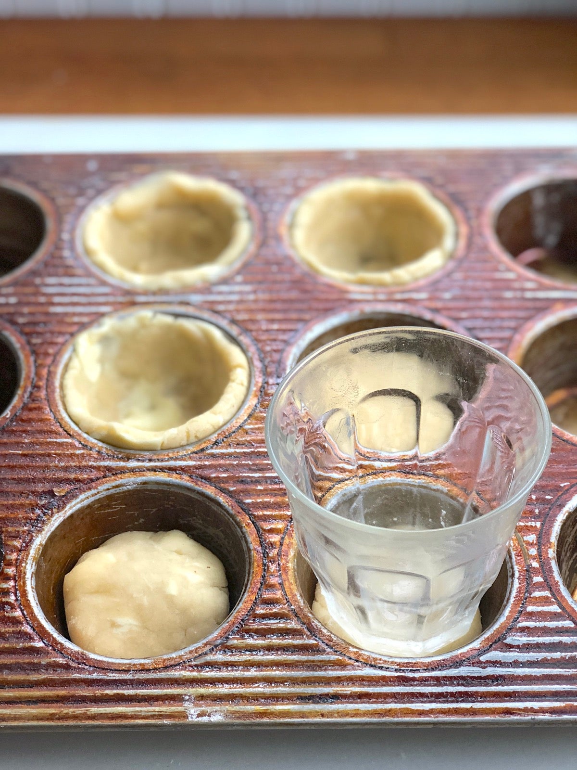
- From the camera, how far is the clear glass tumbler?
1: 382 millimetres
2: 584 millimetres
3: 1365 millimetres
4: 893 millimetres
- 1
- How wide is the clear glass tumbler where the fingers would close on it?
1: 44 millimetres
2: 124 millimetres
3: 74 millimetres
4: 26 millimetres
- 3
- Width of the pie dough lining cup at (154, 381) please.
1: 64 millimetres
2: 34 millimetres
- 1
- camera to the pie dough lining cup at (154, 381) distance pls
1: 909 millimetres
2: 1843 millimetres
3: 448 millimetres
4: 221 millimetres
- 3
